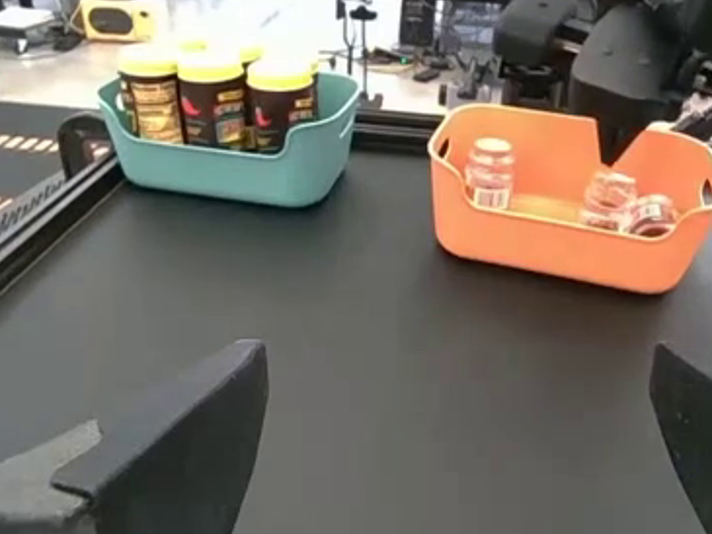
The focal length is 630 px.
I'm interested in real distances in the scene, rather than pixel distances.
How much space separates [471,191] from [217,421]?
1.396 feet

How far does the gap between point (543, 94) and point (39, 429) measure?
500 mm

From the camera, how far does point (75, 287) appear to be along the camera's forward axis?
436 mm

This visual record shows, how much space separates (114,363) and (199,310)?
64 millimetres

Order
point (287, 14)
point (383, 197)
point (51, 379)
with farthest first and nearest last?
1. point (287, 14)
2. point (383, 197)
3. point (51, 379)

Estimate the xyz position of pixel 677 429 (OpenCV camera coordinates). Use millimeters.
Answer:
(49, 25, 91)

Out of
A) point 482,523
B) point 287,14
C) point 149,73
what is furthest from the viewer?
point 287,14

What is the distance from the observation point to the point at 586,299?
1.432 ft

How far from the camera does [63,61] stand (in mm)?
3695

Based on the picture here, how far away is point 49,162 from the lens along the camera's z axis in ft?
8.409

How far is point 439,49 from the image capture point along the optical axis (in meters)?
3.455

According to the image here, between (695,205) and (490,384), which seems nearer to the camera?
(490,384)

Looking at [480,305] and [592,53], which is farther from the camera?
[480,305]

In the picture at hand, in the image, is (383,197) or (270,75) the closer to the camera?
(270,75)

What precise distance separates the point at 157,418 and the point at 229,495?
0.021m

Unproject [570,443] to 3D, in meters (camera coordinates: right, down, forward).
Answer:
(0.114, 0.094, 0.327)

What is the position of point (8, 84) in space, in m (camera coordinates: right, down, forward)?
(-1.764, -0.931, 3.341)

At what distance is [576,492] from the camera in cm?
30.1

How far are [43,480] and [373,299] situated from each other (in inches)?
14.71

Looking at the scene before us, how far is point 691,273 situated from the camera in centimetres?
46.6

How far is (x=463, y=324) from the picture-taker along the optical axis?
0.411m

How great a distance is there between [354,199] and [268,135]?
9.3cm

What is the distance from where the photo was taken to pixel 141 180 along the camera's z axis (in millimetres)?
550
